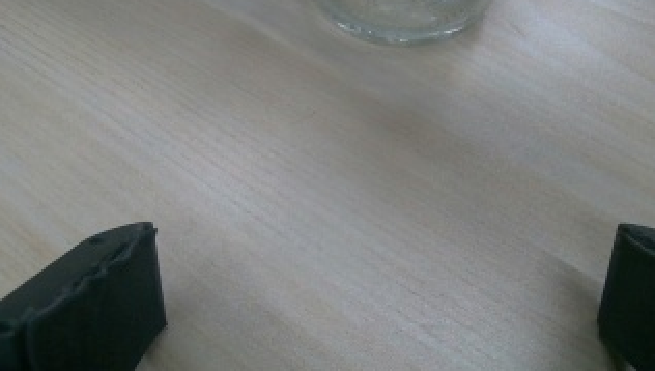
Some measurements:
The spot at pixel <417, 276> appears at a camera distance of 10.2 cm.
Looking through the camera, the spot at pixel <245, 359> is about 9.3 cm away.
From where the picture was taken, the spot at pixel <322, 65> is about 13.3 cm away.
